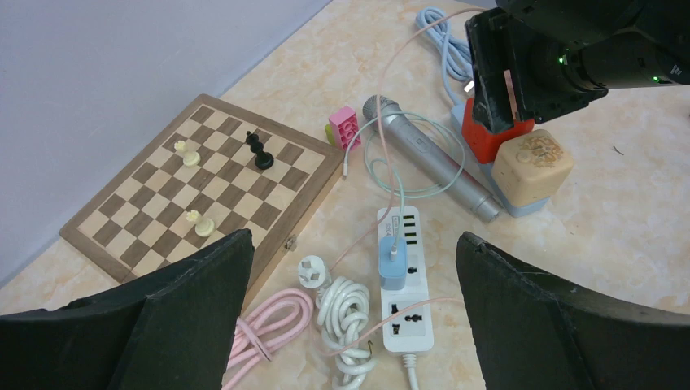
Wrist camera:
the silver microphone located at column 423, row 154 distance from lens (inches): 18
the chessboard located at column 163, row 195 vs the red cube located at column 489, row 142 nearer: red cube
deeper object, the spot at pixel column 143, row 218 vs the blue adapter located at column 394, row 268: spot at pixel column 143, row 218
proximity winner the white plug located at column 312, row 272 vs the spot at pixel column 351, row 187: white plug located at column 312, row 272
camera-to-pink-green brick located at column 343, row 126 distance (inches): 18
